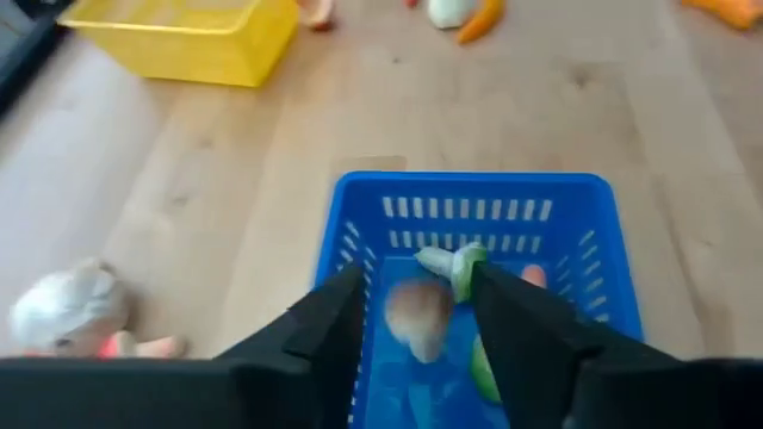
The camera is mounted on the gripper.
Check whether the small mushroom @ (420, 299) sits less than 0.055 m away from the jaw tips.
Yep.
